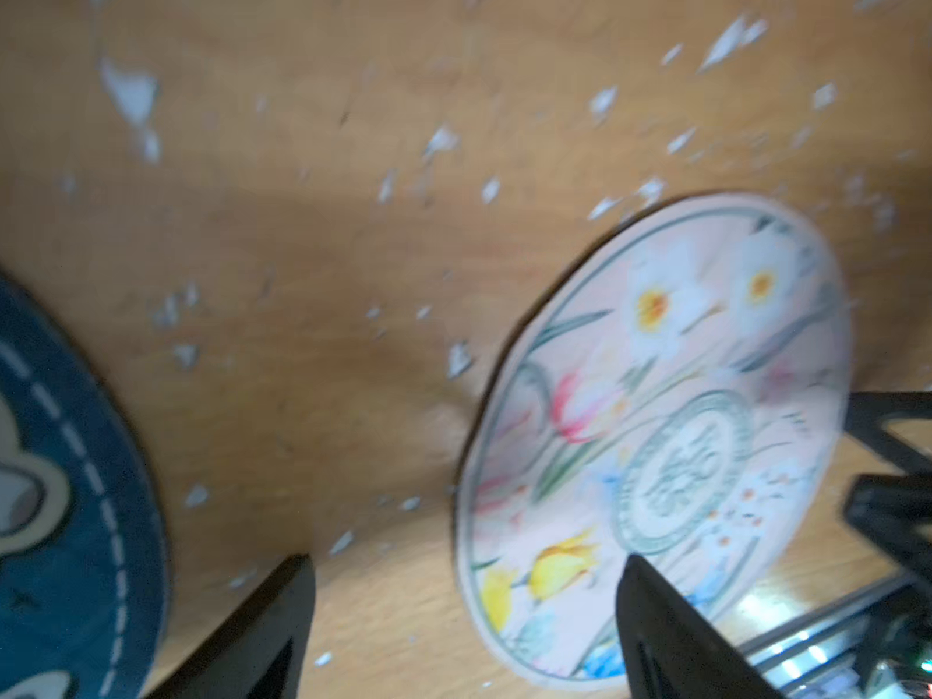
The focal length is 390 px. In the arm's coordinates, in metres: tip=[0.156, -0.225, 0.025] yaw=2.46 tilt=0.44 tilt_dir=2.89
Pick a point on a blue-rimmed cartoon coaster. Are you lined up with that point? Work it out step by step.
Blue-rimmed cartoon coaster: pixel (25, 554)
Spot straight below the gripper: (427, 529)
Gap right in the picture ~ -0.080 m
Gap up in the picture ~ 0.020 m, ignoring height (the point only appears below the landing spot because of the viewpoint)
Picture right, in the arm's axes = (cos(yaw), sin(yaw)) = (cos(2.46), sin(2.46)) = (-0.777, 0.630)
Picture up, in the arm's axes = (-sin(yaw), cos(yaw)) = (-0.630, -0.777)
Move = gap right * picture right + gap up * picture up = -0.080 * (-0.777, 0.630) + 0.020 * (-0.630, -0.777) = (0.050, -0.066) m
Target = tip + move = (0.156, -0.225) + (0.050, -0.066) = (0.206, -0.291) m
Distance to move = sqrt(0.050**2 + (-0.066)**2) = 0.083 m
Lined up (within 0.02 m)? 0.083 >= 0.02, so no
